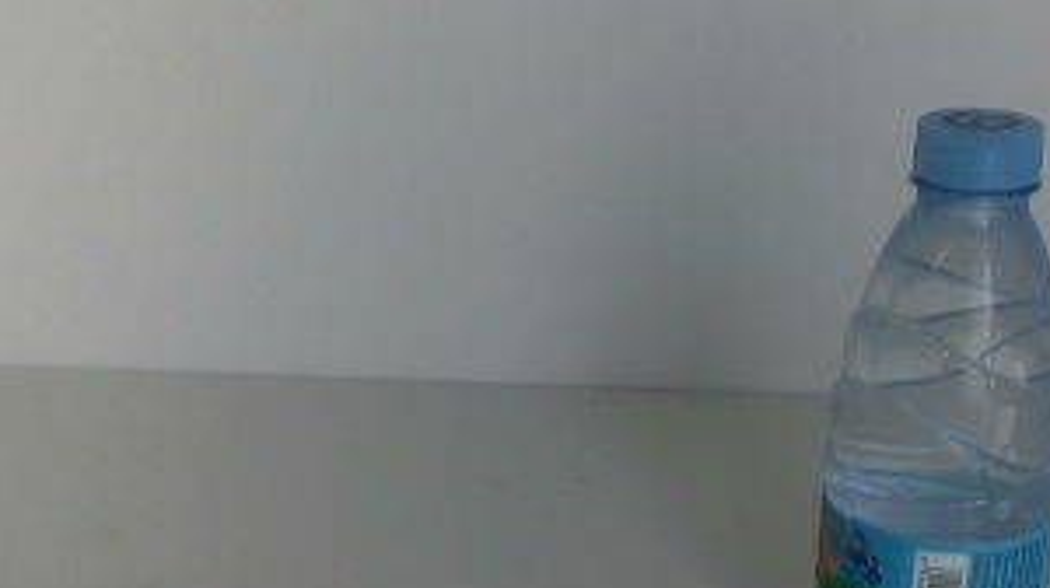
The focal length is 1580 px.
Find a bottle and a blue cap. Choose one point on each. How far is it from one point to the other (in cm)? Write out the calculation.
Bottle: pixel (953, 393), depth ≈ 40.5 cm
Blue cap: pixel (974, 148), depth ≈ 38.4 cm
Gap across the image ≈ 5.8 cm
Depth gap = 40.5 - 38.4 = 2.1 cm
Total distance = sqrt(gap across the image^2 + depth gap^2) = sqrt(5.8^2 + 2.1^2) = 6.2 cm
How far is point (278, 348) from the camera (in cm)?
65.4
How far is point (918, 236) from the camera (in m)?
0.400
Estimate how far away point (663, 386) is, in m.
0.668
